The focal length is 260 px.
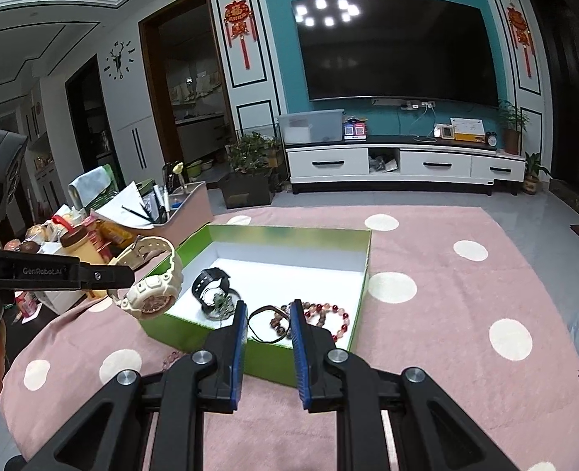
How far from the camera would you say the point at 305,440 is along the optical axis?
0.17 meters

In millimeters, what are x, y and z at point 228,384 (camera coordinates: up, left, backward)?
(-45, 18, -66)

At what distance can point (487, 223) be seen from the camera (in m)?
0.45

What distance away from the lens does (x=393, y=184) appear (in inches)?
71.24

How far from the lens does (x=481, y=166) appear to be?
1.51 m

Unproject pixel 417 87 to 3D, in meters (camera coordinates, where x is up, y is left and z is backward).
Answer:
(1.169, -1.033, -1.587)

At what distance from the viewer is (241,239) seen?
419 mm

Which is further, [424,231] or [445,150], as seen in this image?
[445,150]

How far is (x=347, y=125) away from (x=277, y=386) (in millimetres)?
1864

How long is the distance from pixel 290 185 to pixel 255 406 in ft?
6.37

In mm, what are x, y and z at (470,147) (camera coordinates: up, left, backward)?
(663, -1370, -1481)

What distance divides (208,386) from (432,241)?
18.08 inches

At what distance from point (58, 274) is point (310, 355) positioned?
141mm

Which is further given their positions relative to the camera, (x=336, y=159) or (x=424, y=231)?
(x=336, y=159)

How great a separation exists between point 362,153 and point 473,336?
66.27 inches

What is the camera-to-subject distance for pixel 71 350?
0.26 meters

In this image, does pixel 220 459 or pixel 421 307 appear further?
pixel 421 307

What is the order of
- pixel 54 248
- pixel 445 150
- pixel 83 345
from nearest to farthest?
1. pixel 83 345
2. pixel 54 248
3. pixel 445 150

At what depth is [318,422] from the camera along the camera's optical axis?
0.19 m

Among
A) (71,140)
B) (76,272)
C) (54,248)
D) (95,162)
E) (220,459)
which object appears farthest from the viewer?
(95,162)

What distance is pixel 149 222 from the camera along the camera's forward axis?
0.50m

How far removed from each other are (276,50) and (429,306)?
2188 millimetres

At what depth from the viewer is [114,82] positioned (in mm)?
2050
